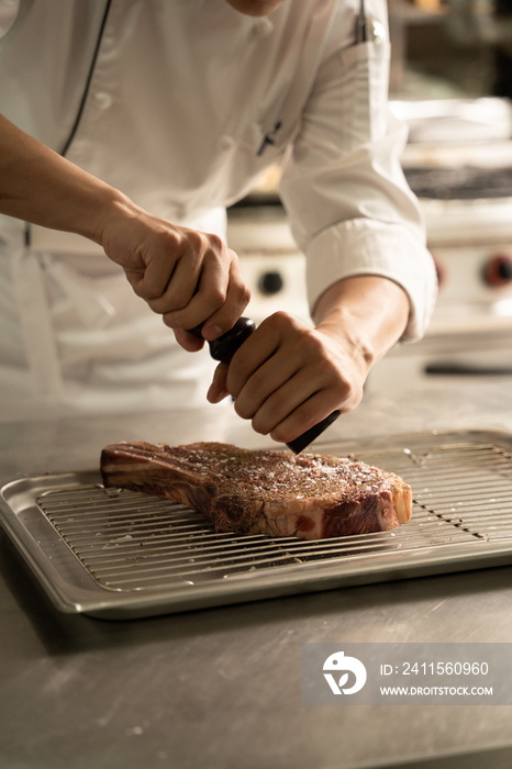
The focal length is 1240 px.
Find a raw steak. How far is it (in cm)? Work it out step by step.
Position in the image: (264, 488)
Endpoints: (101, 464), (409, 510)
Apparent span = √((409 − 101)² + (510 − 464)²) = 311 px
Real span ≈ 28.0 cm
Depth = focal length × real span / apparent span = 1240 × 28.0 / 311 = 111.6 cm
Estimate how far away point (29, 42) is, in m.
1.288
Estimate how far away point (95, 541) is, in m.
1.052
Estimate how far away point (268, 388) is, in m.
1.132
